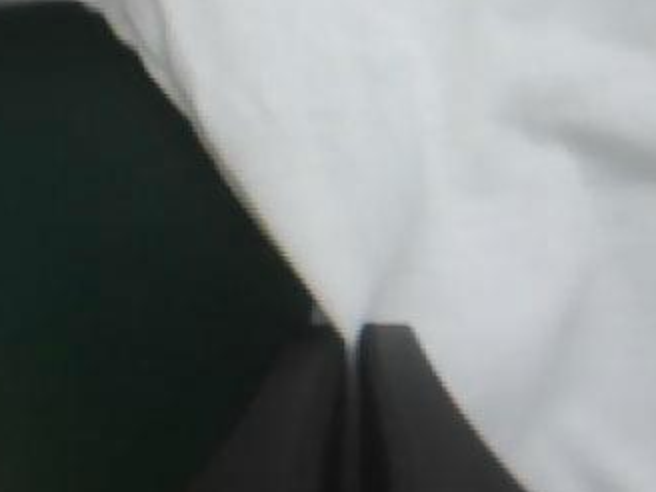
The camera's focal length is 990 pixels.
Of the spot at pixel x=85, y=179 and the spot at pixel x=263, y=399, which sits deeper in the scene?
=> The spot at pixel x=85, y=179
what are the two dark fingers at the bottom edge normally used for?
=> gripping and picking things up
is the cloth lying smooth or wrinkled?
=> wrinkled, with soft creases
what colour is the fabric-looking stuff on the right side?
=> It's white, with some light grey shading.
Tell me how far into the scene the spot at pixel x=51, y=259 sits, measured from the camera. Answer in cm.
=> ~18 cm
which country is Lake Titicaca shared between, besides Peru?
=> Lake Titicaca is shared between Peru and Bolivia.
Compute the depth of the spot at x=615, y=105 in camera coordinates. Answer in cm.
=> ~18 cm
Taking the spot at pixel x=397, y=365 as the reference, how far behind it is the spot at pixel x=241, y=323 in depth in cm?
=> ~7 cm
